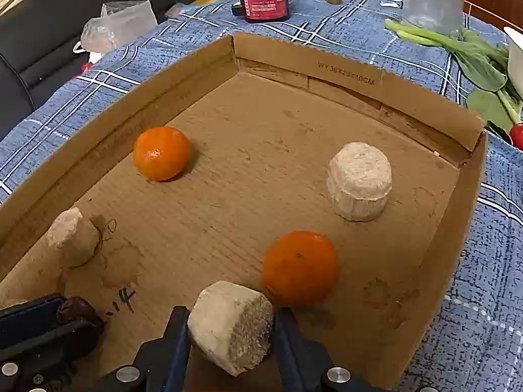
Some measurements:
Length of the straight line joining the beige chunk at 229,318 and the cardboard tray at 266,110?
A: 8cm
B: 16cm
B
The beige chunk at 229,318: how wide?
A: 3cm
B: 7cm
C: 32cm
D: 15cm
A
